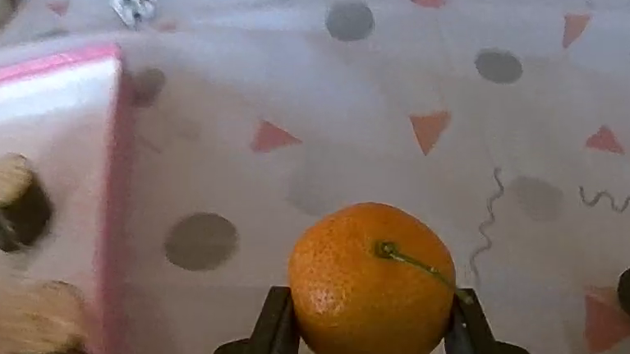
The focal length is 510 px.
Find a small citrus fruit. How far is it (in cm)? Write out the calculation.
Location: (371, 278)
Opposite edges: (293, 303), (453, 271)
Size in pixels = sqrt((453 - 293)^2 + (303 - 271)^2) = 163 px
Physical size: about 3.5 cm
Depth = focal length * physical size / size in pixels = 510 * 3.5 / 163 = 11.0 cm
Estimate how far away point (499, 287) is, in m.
0.191
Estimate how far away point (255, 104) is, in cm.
25.9
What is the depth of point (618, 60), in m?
0.336
